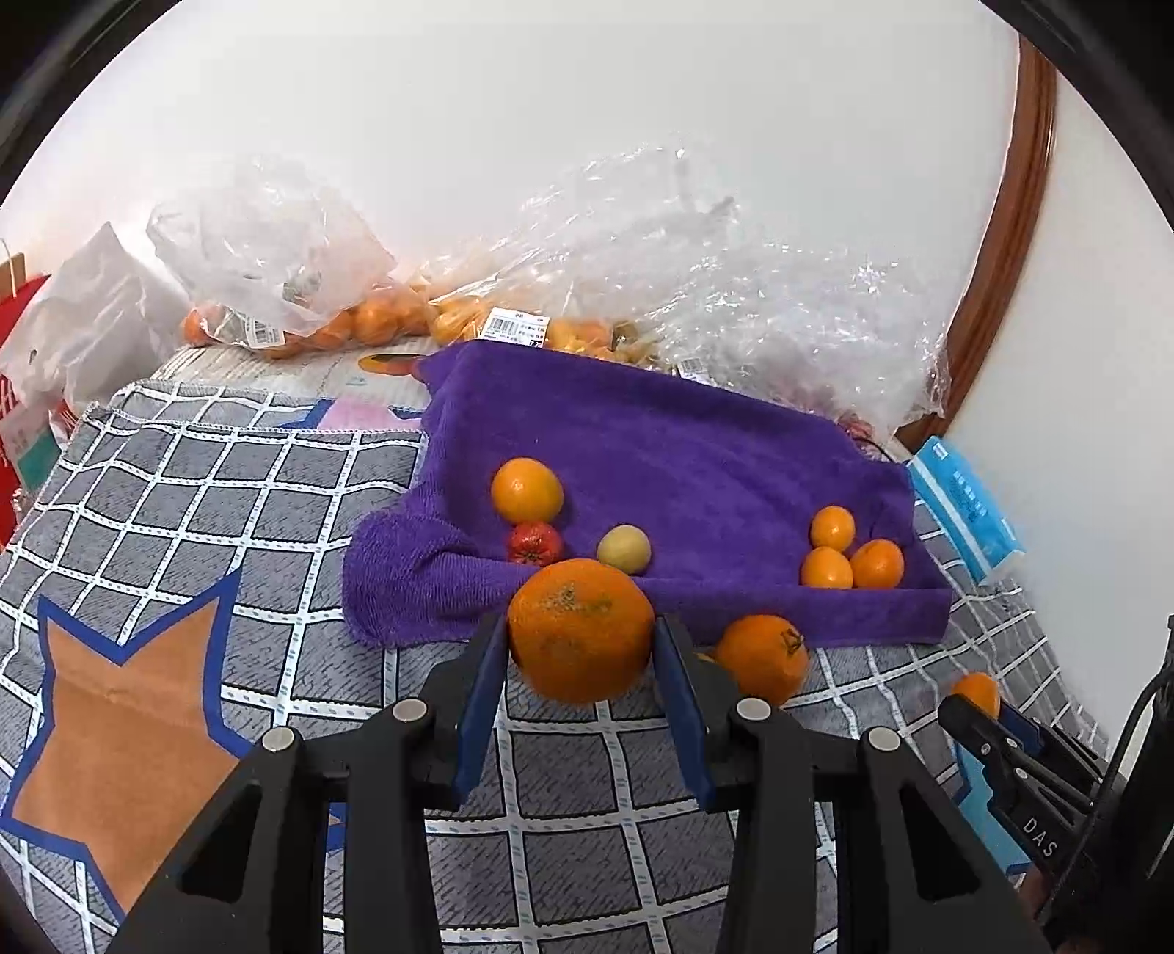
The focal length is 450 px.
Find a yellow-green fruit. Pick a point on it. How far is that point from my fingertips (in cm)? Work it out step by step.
Where the fingertips would meet: pixel (578, 627), depth: about 13.1 cm
Yellow-green fruit: pixel (625, 548), depth: about 20.1 cm
Forward = object depth - fingertip depth = 20.1 - 13.1 = 7.0 cm
Right of the fingertips: about 2.1 cm
Down from the fingertips: about -1.8 cm
Distance = sqrt(forward^2 + right^2 + down^2) = sqrt(7.0^2 + 2.1^2 + (-1.8)^2) = 7.5 cm
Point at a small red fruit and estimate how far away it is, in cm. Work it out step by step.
Pixel: (536, 544)
Edges: (508, 544), (563, 544)
Size in pixels = 563 - 508 = 55 px
Physical size: about 2.3 cm
Depth = focal length * physical size / size in pixels = 450 * 2.3 / 55 = 18.8 cm
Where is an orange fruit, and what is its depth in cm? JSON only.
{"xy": [580, 621], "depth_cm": 11.2}
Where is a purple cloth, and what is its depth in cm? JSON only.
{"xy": [723, 478], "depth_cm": 30.1}
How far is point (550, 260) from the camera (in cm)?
33.9
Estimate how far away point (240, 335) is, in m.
0.25
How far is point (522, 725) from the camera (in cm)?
14.8
